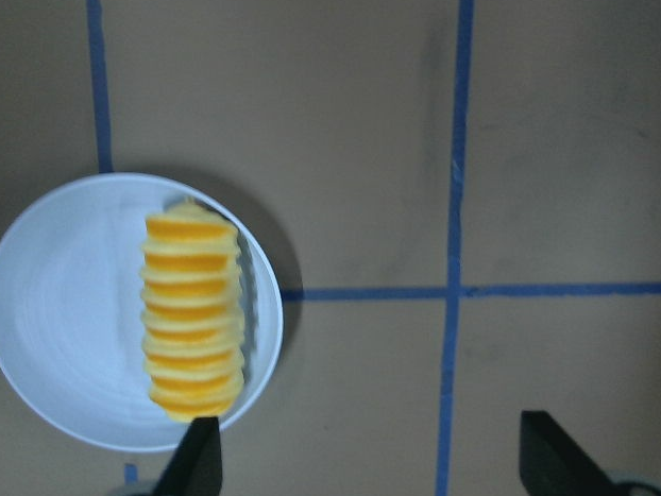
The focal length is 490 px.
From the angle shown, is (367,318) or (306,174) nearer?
(306,174)

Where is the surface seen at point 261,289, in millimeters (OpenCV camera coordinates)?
(-49, 29, 351)

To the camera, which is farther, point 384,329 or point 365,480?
point 365,480

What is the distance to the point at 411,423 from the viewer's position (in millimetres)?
385

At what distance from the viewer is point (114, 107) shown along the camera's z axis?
0.331m

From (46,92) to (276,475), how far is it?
32.5 centimetres

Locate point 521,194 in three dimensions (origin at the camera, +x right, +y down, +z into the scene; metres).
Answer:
(0.135, -0.038, 0.351)

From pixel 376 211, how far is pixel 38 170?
235 mm

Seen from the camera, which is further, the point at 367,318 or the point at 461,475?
the point at 461,475

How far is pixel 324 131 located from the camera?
0.338 meters

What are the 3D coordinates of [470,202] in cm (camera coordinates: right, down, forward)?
(9.9, -3.2, 35.1)

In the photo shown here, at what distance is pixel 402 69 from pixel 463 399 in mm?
249

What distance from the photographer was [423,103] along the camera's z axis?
33.6 cm

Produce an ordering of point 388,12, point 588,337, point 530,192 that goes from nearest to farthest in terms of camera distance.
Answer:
point 388,12 < point 530,192 < point 588,337

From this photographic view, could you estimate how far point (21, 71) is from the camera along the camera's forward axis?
32.4 cm

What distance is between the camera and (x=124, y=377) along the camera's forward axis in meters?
0.371

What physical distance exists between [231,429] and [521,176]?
28.7 cm

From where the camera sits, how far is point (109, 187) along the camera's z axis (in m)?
0.326

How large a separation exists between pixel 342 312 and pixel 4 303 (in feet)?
0.771

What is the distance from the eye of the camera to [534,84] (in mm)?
336

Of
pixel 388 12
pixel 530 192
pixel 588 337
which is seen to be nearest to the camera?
pixel 388 12

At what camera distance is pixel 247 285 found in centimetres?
35.8

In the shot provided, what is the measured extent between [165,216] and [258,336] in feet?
0.359
